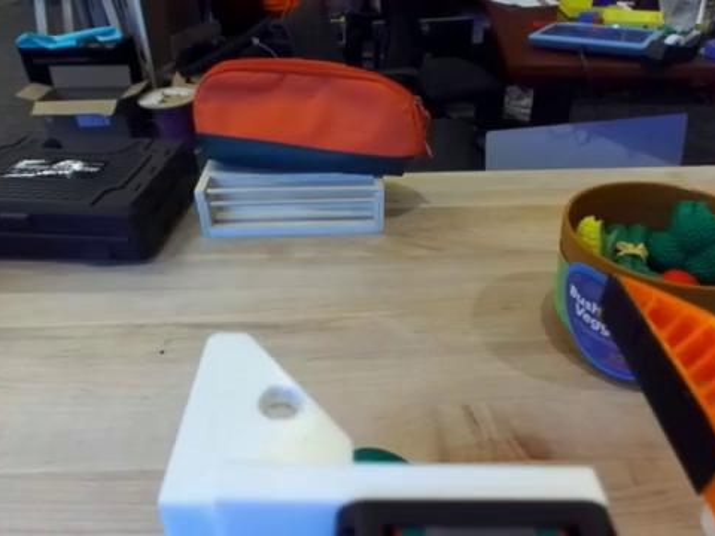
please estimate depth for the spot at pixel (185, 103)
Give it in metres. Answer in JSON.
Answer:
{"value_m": 2.760}
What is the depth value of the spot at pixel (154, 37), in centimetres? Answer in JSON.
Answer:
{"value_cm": 300.7}
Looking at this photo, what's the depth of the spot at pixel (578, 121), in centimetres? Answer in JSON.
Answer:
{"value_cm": 165.5}
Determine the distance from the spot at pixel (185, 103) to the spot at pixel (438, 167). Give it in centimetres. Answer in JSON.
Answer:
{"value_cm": 173.4}
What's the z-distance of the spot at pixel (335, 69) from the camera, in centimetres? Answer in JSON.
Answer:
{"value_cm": 53.8}
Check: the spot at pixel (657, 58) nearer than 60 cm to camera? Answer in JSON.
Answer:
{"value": false}
